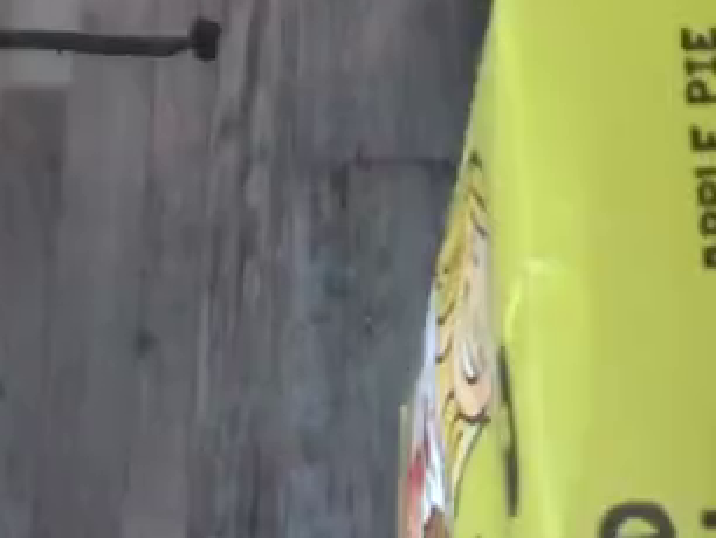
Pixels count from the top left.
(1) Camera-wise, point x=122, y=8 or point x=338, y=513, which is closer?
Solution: point x=338, y=513
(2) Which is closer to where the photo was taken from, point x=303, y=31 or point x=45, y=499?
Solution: point x=45, y=499
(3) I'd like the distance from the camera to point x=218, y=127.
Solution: 114.2 cm
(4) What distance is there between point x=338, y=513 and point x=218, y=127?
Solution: 33.3 cm
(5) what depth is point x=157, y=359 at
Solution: 105.9 cm
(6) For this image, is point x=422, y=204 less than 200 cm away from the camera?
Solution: yep
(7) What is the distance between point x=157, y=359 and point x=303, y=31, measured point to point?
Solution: 30.7 cm
